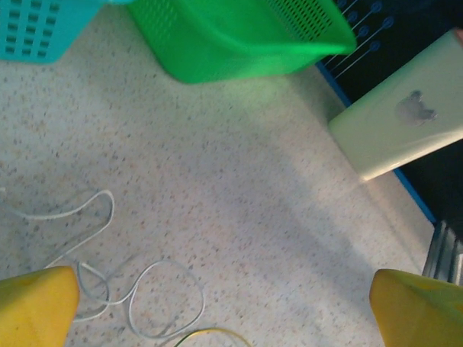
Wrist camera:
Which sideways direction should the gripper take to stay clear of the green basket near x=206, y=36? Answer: Right
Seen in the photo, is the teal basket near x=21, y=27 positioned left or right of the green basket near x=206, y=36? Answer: Left
